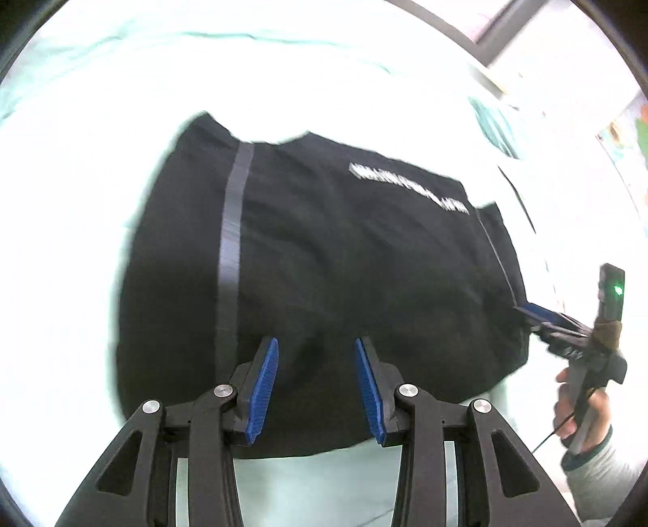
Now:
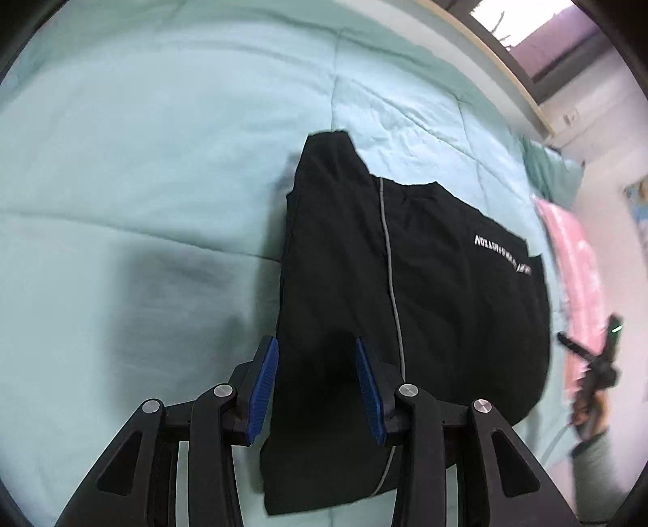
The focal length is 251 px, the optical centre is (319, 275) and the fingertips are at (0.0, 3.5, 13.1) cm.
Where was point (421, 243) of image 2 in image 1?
[274, 182]
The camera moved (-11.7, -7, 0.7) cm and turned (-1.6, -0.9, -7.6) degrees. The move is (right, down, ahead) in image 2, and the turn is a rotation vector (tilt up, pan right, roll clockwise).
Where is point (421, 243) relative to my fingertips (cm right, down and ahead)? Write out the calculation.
Match in image 1: (274, 182)
Lens distortion: too large to triangulate
Depth ≈ 20.3 cm
Right of the camera ≈ 8.8 cm
Down from the camera ≈ -2.8 cm
From the fingertips = (right, down, depth) − fingertips = (8.8, -2.8, 20.3) − (0.0, 3.5, 13.1) = (8.8, -6.3, 7.2) cm
Would the fingertips close on that exact spot? no
